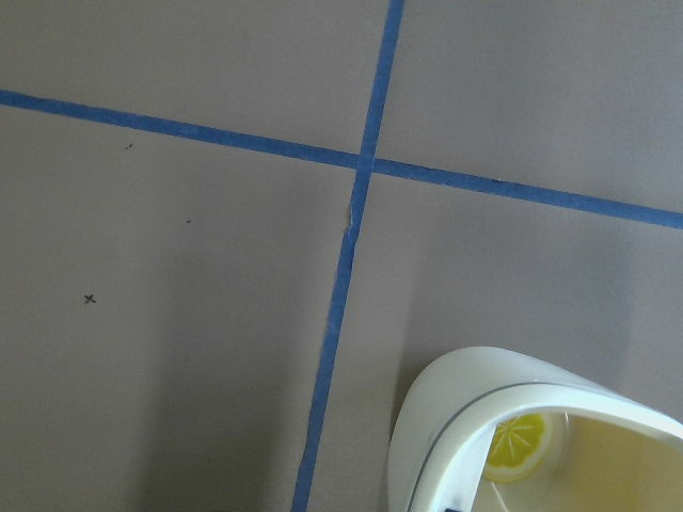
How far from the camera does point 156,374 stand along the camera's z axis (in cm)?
33.5

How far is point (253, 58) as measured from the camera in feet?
1.094

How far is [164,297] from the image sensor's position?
1.098 feet

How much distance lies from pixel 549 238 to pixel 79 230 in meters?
0.317

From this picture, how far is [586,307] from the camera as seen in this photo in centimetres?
32.8

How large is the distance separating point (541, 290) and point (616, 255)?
54 millimetres

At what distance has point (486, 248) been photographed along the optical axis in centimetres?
32.9

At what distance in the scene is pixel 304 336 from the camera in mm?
332

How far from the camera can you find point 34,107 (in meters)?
0.337

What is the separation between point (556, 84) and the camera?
0.328 meters

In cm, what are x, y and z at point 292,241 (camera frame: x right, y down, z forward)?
(-3.4, -0.9, 33.2)

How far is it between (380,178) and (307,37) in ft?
0.351

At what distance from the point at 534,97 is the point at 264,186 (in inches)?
7.47

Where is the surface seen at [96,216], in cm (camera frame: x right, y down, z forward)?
(-16.8, -2.6, 33.6)

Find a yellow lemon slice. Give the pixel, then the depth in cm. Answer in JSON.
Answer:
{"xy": [519, 446], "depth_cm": 32.5}
